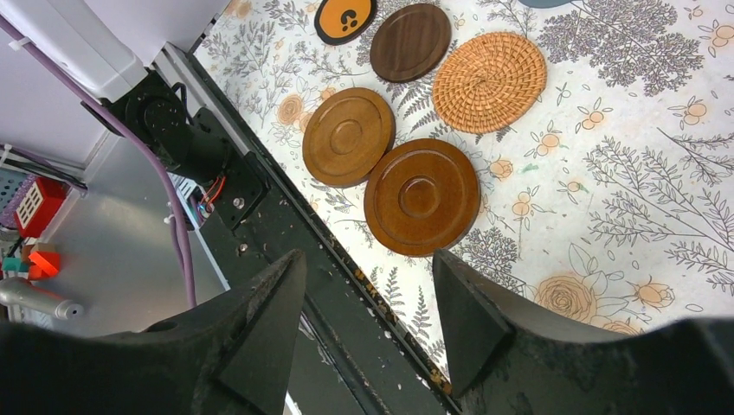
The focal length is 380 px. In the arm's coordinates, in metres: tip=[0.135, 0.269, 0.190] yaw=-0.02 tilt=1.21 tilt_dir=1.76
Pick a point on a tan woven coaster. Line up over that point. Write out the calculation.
Tan woven coaster: at (490, 77)
Going straight down, the gripper lands at: (481, 289)
Error right in the image ≈ 0.027 m
Error up in the image ≈ 0.184 m
Image right, in the arm's axes = (cos(yaw), sin(yaw)) = (cos(-0.02), sin(-0.02)) = (1.000, -0.020)
Image up, in the arm's axes = (-sin(yaw), cos(yaw)) = (0.020, 1.000)
Move = error right × image right + error up × image up = 0.027 × (1.000, -0.020) + 0.184 × (0.020, 1.000) = (0.031, 0.183) m
Goal = tip + move = (0.135, 0.269) + (0.031, 0.183) = (0.166, 0.452) m
Length of the move = √(0.031² + 0.183²) = 0.186 m
Already lined up (within 0.02 m)? 0.186 ≥ 0.02, so no
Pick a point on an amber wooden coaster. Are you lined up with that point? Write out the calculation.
Amber wooden coaster: at (421, 194)
Going straight down, the gripper lands at: (481, 289)
Error right in the image ≈ -0.044 m
Error up in the image ≈ 0.085 m
Image right, in the arm's axes = (cos(yaw), sin(yaw)) = (cos(-0.02), sin(-0.02)) = (1.000, -0.020)
Image up, in the arm's axes = (-sin(yaw), cos(yaw)) = (0.020, 1.000)
Move = error right × image right + error up × image up = -0.044 × (1.000, -0.020) + 0.085 × (0.020, 1.000) = (-0.042, 0.086) m
Goal = tip + move = (0.135, 0.269) + (-0.042, 0.086) = (0.093, 0.355) m
Length of the move = √((-0.042)² + 0.086²) = 0.096 m
Lined up (within 0.02 m)? 0.096 ≥ 0.02, so no
